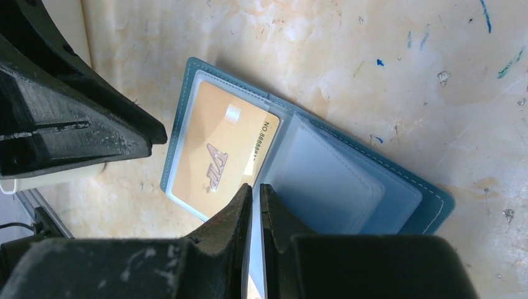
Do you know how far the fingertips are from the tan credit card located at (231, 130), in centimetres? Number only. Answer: 4
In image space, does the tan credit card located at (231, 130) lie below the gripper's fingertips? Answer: no
